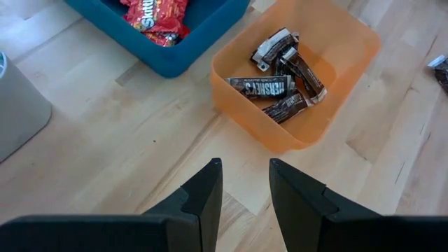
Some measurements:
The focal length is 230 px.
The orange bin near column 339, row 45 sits 275 millimeters from the gripper's fingertips.
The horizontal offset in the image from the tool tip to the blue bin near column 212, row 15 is 25 millimeters left.
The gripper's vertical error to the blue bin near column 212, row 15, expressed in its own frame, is 86 millimeters up.
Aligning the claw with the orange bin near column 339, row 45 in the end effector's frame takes 143 millimeters right and 57 millimeters up.
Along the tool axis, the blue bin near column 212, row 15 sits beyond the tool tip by 163 millimeters.
